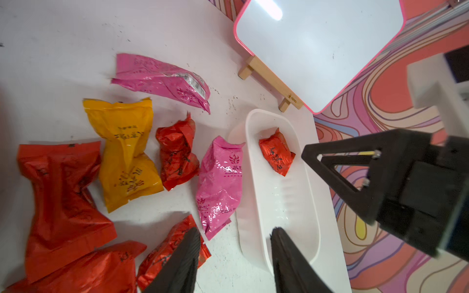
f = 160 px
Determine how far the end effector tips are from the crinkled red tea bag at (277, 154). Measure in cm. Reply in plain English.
Estimated at 27.0 cm.

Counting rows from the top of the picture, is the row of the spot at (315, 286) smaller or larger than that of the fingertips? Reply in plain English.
The row number is larger for the spot at (315, 286).

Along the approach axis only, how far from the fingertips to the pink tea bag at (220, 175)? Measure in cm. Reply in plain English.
Around 10.2 cm forward.

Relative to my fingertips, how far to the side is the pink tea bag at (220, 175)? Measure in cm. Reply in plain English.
Roughly 1.8 cm to the left.

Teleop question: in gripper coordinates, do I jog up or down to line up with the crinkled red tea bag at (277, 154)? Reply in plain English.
Shift down.

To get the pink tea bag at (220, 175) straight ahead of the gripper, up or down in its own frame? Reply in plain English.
You'd move down.

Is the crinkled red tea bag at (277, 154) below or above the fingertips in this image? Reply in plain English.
The crinkled red tea bag at (277, 154) appears above the fingertips in the image.

